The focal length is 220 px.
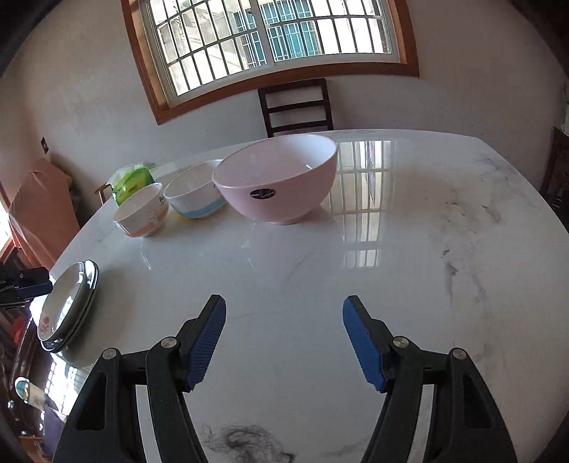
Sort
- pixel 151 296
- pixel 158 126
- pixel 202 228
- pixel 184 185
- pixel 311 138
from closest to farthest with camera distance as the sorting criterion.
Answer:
1. pixel 151 296
2. pixel 311 138
3. pixel 202 228
4. pixel 184 185
5. pixel 158 126

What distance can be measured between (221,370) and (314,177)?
0.185 metres

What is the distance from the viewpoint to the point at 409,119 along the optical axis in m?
0.855

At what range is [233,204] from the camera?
0.221 meters

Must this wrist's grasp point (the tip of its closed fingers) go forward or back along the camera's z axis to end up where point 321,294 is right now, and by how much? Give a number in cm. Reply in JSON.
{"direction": "forward", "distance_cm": 5.7}

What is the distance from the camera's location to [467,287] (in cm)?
14.6

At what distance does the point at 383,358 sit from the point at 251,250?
197 mm

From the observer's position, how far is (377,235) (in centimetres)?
22.0

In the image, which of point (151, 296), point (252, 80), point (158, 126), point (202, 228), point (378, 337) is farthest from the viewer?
point (158, 126)

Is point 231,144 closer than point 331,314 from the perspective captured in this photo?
No

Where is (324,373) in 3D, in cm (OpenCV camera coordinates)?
(2.9, 9.5, 13.6)

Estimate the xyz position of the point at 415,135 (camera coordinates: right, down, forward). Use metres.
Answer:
(0.323, -0.262, 0.420)

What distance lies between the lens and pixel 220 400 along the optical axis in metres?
0.132

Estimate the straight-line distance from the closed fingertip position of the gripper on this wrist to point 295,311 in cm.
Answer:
5.5

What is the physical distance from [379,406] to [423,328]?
2.71 inches

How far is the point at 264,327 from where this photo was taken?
0.572 ft

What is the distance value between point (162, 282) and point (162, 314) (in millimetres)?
49

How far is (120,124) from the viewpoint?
1.033m

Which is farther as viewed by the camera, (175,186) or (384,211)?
(175,186)

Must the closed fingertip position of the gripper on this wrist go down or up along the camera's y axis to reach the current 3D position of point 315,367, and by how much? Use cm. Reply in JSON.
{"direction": "down", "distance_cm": 5.5}

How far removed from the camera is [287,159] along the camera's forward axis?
28.4 centimetres

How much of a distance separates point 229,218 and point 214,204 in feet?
0.094

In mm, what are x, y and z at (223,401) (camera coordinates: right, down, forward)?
(-46, 122, 131)

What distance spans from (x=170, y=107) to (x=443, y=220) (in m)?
1.467

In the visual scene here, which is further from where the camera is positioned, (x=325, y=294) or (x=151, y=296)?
(x=151, y=296)

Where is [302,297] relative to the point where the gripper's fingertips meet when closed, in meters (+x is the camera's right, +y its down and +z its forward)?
(0.015, 0.012, 0.059)

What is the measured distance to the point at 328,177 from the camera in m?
0.205
